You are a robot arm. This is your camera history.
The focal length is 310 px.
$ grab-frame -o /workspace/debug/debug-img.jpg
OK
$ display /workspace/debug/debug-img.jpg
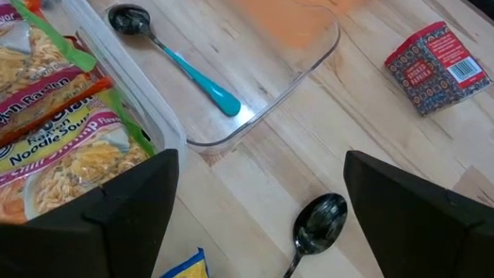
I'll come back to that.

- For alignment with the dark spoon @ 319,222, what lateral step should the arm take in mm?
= 68 right
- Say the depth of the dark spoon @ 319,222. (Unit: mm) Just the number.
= 285
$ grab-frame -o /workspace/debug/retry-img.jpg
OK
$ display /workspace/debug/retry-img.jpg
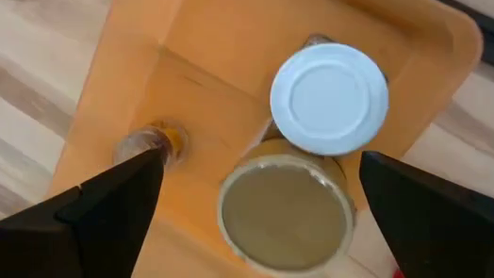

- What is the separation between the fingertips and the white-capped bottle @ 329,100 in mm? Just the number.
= 36
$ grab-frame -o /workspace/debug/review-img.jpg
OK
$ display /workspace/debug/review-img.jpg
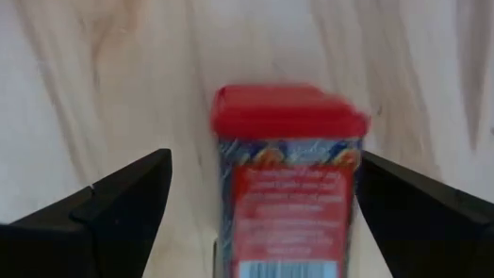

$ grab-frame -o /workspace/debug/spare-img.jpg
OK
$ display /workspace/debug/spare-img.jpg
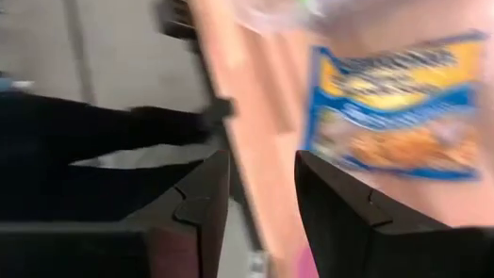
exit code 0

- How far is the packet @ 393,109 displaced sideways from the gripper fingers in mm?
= 118 right
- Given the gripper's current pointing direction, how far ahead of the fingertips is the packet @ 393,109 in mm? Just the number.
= 136
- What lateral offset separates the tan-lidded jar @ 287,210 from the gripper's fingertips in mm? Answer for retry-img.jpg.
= 12 right
